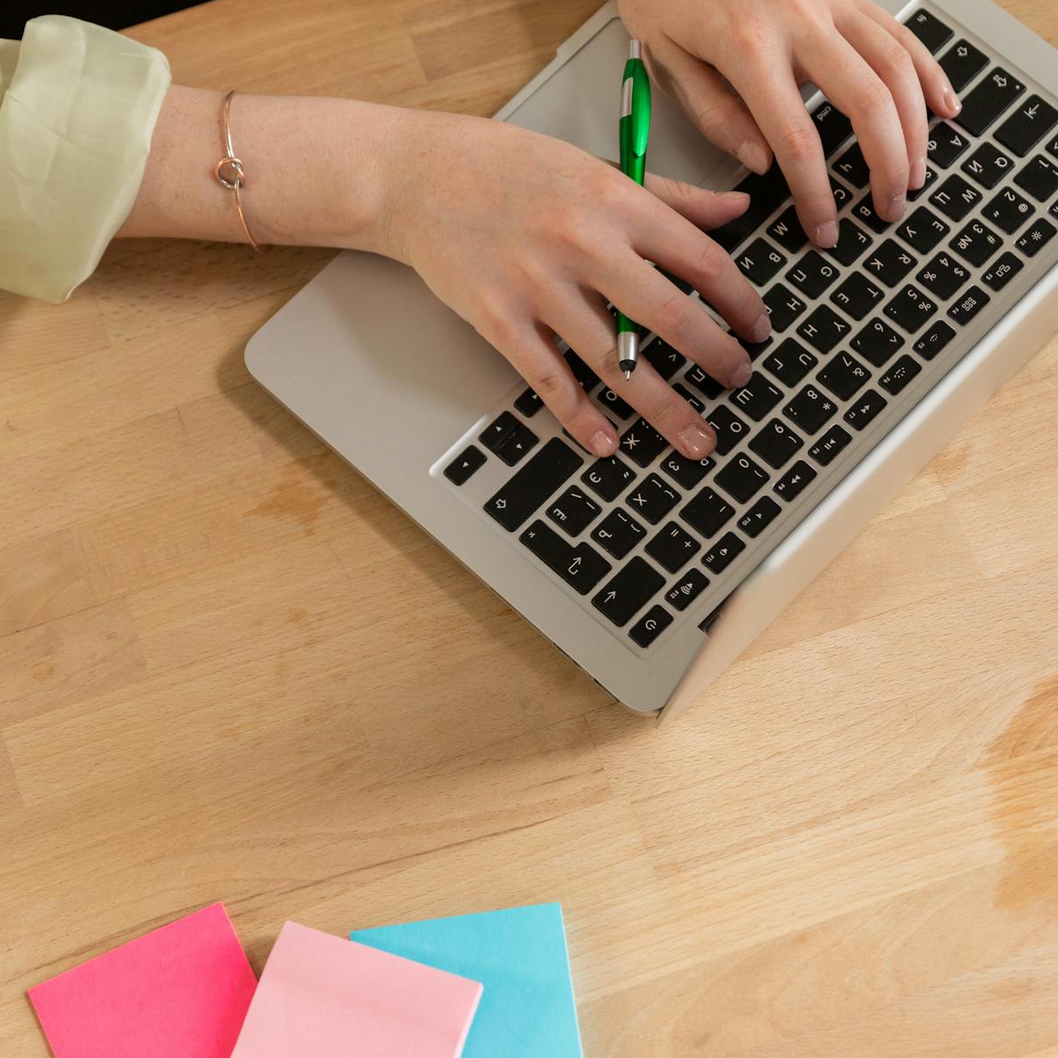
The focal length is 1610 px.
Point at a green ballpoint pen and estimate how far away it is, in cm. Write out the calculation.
Position in the image: (634, 167)
Endpoints: (627, 377), (638, 41)
Apparent size = √((638 - 627)² + (377 - 41)²) = 336 px
Physical size ≈ 13.0 cm
Distance from the camera = focal length · physical size / apparent size = 1610 · 13.0 / 336 = 62.3 cm
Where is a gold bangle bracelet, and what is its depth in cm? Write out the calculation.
Position in the image: (234, 172)
Endpoints: (223, 94), (254, 248)
Apparent size = √((254 - 223)² + (248 - 94)²) = 157 px
Physical size ≈ 6.1 cm
Distance from the camera = focal length · physical size / apparent size = 1610 · 6.1 / 157 = 62.6 cm
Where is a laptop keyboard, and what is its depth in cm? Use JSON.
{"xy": [809, 362], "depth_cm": 59.3}
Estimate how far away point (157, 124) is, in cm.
63.2
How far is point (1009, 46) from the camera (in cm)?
62.7
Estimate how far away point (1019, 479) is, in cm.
60.7
